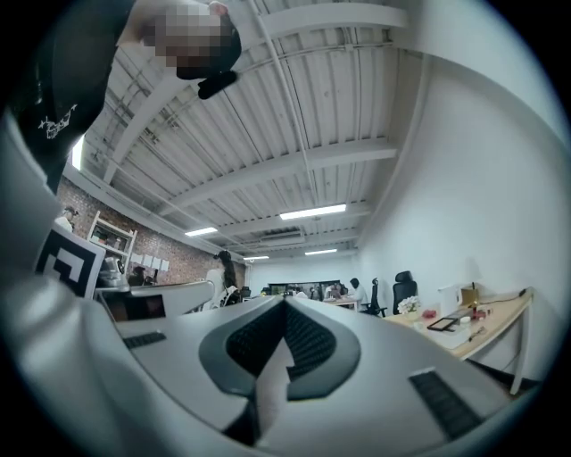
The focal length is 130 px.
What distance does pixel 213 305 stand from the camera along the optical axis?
1221 mm

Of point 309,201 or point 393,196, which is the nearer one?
point 393,196

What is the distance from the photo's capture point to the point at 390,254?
248.6 centimetres

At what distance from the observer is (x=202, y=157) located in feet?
6.397

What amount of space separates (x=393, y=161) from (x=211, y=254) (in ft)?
20.938

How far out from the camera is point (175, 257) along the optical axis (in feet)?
12.120

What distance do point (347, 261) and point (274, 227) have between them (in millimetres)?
3160

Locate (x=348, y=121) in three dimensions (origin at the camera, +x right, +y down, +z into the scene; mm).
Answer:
(884, -1492, 1494)

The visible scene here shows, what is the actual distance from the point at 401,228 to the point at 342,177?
4.903 ft

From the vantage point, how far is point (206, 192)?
2312 mm

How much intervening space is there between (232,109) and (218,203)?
2.292 m

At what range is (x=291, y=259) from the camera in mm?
5312

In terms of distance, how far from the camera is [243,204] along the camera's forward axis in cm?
325.0

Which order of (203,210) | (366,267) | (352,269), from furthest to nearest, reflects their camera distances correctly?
1. (352,269)
2. (366,267)
3. (203,210)

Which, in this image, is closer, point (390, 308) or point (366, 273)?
point (390, 308)

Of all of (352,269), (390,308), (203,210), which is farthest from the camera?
(352,269)

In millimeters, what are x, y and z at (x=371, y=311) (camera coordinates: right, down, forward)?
(1983, 1927, 2488)

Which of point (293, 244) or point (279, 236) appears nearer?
point (279, 236)

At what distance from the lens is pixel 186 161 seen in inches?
76.81

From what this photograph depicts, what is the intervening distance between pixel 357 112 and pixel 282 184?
1.781 metres

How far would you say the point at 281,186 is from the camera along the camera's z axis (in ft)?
8.903

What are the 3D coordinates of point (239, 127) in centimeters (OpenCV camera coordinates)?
(-63.9, -141.3, 156.8)

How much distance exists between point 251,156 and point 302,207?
71.87 inches
